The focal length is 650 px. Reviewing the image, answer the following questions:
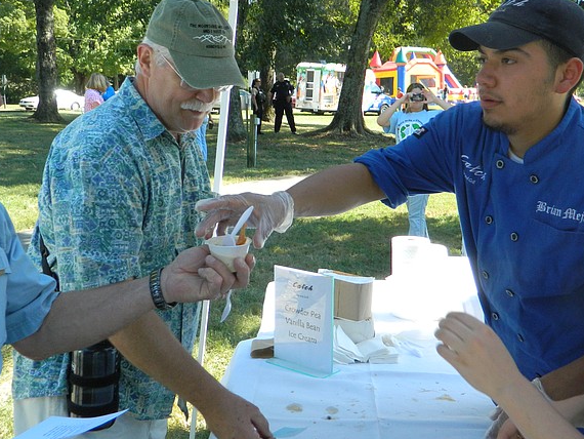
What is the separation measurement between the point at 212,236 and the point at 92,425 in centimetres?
77

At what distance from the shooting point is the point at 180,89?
2.03m

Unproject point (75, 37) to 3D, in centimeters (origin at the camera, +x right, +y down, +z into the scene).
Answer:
(-1219, -1022, 3584)

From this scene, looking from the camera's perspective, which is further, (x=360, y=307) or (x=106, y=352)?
(x=360, y=307)

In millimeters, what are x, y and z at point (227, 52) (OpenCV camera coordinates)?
(-216, -562, 2162)

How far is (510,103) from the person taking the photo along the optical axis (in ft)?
6.83

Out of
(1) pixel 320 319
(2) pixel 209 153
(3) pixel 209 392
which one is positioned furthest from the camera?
(2) pixel 209 153

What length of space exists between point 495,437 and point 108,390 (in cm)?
117

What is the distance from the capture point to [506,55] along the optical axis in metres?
2.09

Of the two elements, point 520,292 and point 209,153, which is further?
point 209,153

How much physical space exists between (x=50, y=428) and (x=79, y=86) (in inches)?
1783

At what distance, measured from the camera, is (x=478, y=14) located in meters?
22.6

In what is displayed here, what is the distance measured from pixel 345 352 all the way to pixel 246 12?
15.8 meters

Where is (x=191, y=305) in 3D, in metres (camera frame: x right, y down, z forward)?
(-0.35, 0.29, 2.23)

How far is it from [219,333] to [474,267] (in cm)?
314

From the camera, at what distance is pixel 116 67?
3559cm

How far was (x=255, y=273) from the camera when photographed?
6687mm

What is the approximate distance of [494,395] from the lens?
1.35 meters

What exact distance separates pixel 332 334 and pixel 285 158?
41.7 feet

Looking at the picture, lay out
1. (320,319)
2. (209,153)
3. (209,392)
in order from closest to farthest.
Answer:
(209,392), (320,319), (209,153)

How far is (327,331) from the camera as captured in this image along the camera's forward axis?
227cm

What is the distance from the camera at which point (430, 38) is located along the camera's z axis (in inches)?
846
